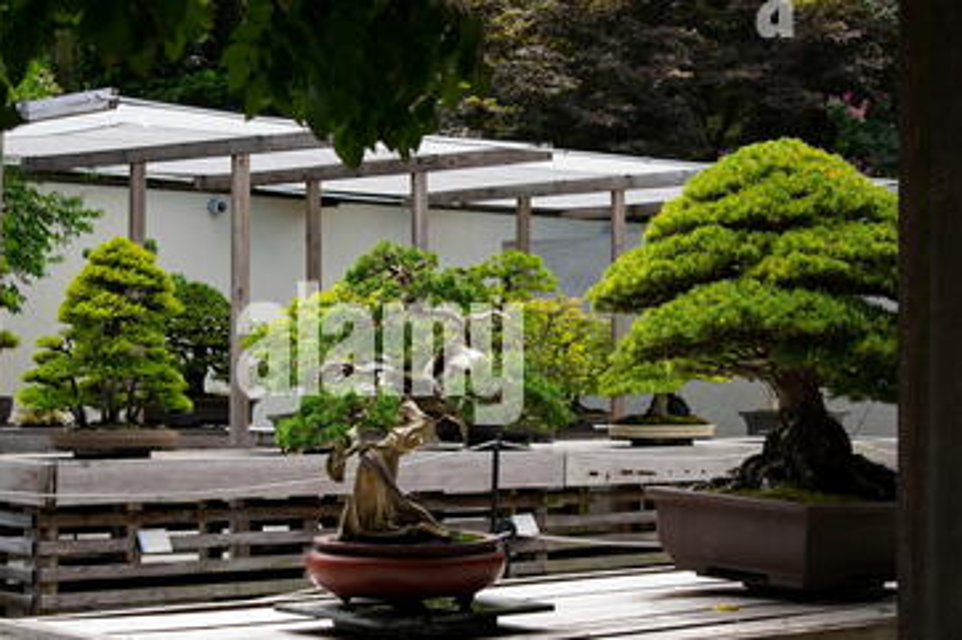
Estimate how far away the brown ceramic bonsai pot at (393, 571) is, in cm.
273.2
